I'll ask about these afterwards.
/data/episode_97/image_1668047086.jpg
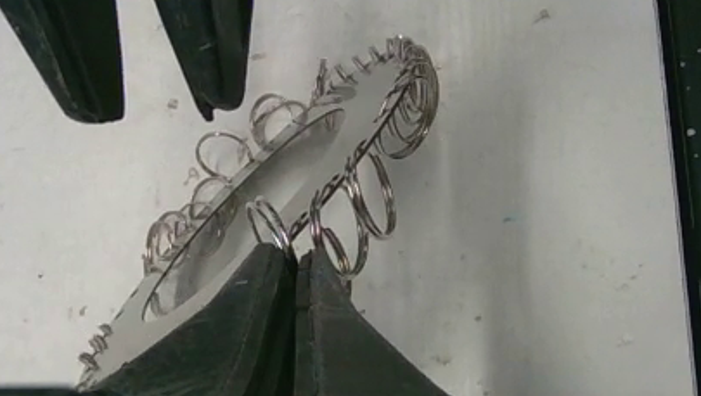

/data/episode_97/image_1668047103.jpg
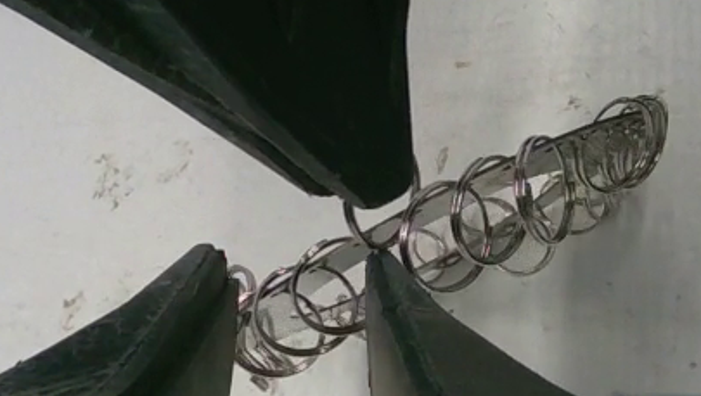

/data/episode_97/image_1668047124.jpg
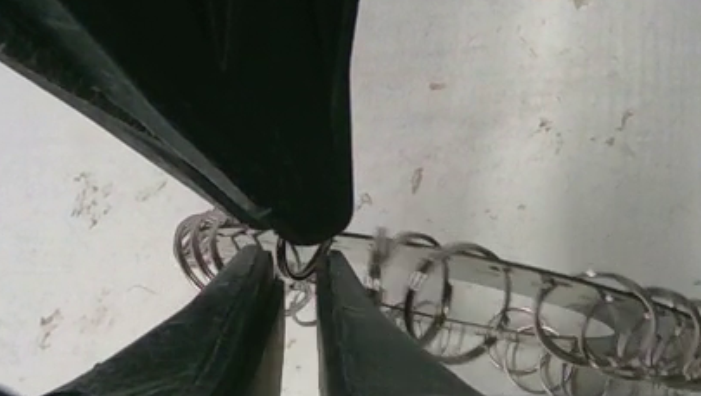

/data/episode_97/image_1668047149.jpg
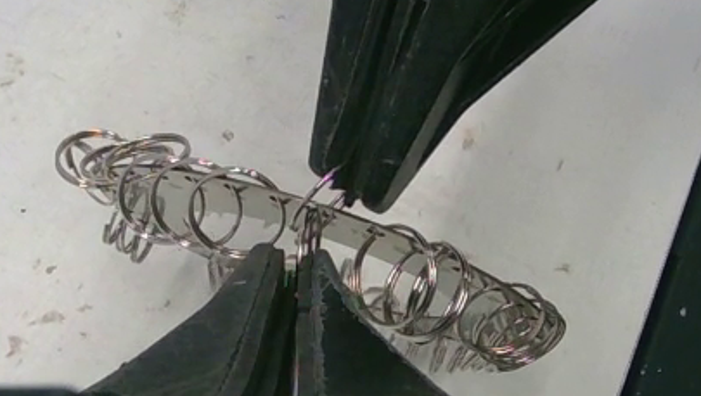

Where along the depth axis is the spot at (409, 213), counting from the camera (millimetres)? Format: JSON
{"result_mm": 325}
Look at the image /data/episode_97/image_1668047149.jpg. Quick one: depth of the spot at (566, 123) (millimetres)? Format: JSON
{"result_mm": 353}
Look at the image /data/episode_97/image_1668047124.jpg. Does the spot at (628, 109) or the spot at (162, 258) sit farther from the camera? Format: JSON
{"result": "spot at (162, 258)"}
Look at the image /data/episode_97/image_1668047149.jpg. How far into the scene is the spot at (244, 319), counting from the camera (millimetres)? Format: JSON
{"result_mm": 102}
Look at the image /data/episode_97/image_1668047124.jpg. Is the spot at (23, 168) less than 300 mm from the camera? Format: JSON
{"result": false}
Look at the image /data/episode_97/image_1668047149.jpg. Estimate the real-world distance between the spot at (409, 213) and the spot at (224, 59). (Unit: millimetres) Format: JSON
{"result_mm": 115}
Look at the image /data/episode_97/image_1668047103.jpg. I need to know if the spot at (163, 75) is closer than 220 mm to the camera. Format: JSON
{"result": true}
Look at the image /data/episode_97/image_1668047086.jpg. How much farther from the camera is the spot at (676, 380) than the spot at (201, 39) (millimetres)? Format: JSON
{"result_mm": 86}
